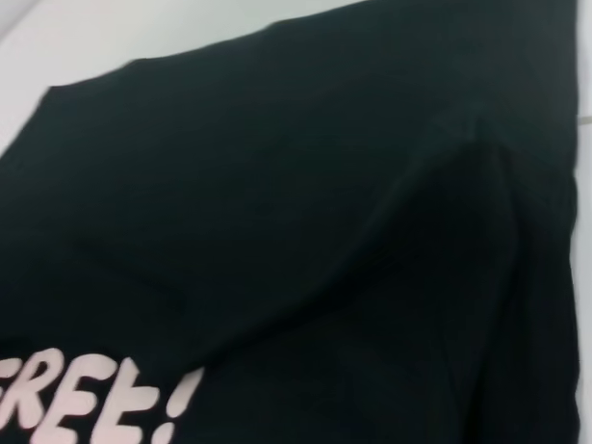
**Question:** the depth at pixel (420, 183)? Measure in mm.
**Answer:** 313 mm

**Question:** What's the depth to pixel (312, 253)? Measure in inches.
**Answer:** 12.5 in

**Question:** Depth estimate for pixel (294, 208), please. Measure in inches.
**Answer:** 13.8 in

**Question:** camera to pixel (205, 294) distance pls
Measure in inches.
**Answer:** 13.0 in

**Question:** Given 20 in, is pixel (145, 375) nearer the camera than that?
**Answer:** yes

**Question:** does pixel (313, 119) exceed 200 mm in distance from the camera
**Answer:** yes

